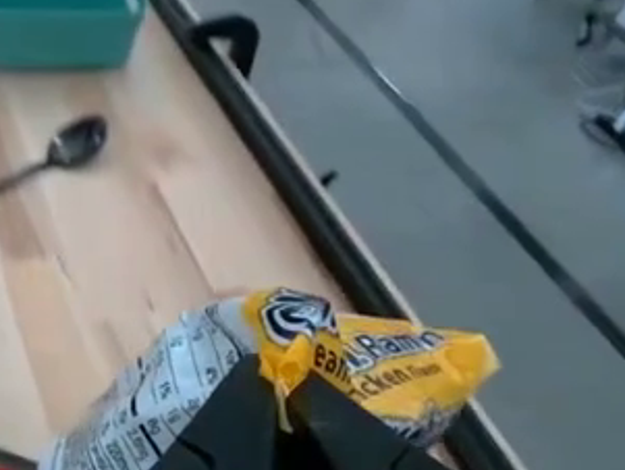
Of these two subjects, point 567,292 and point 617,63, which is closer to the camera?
point 567,292

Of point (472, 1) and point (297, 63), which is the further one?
point (472, 1)

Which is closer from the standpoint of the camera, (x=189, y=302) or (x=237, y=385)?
(x=237, y=385)

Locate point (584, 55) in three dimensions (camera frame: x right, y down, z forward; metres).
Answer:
(1.240, -0.829, 3.386)

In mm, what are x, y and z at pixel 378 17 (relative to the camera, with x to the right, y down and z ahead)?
(270, -934, 3030)

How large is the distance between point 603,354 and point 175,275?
1.715m

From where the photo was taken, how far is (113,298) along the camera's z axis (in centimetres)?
42.7

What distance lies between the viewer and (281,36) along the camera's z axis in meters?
2.638

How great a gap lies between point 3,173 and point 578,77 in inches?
122.53

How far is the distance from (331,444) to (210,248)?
42.2cm

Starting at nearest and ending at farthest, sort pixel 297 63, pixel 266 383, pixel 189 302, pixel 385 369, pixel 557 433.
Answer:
pixel 266 383
pixel 385 369
pixel 189 302
pixel 557 433
pixel 297 63

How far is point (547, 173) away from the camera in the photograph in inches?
98.66

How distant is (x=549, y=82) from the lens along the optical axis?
3.065 m

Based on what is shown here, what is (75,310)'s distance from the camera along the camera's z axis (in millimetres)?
410

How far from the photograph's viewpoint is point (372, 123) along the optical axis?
7.830 ft

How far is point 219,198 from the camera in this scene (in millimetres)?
530

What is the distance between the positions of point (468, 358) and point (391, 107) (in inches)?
96.44

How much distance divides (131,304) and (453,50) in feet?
9.185

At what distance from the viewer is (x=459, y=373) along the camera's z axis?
11.8cm

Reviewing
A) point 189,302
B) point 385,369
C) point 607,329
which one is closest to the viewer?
point 385,369

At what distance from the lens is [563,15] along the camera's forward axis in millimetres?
3695

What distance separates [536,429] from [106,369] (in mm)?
1448

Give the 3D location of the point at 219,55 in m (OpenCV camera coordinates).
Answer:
(-0.093, -0.175, 0.659)
